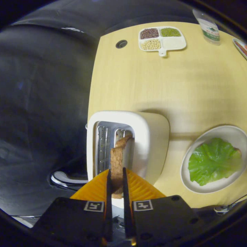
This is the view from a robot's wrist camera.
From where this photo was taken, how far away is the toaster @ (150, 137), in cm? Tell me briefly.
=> From the lens, the toaster @ (150, 137) is about 14 centimeters away.
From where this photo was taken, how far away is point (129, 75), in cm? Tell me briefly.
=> From the lens, point (129, 75) is about 34 centimeters away.
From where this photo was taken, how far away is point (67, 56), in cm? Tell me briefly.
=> From the lens, point (67, 56) is about 45 centimeters away.
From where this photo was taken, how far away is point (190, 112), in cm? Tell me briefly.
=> From the lens, point (190, 112) is about 25 centimeters away.
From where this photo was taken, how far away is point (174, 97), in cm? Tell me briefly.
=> From the lens, point (174, 97) is about 27 centimeters away.
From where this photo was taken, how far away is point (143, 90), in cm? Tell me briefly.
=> From the lens, point (143, 90) is about 32 centimeters away.
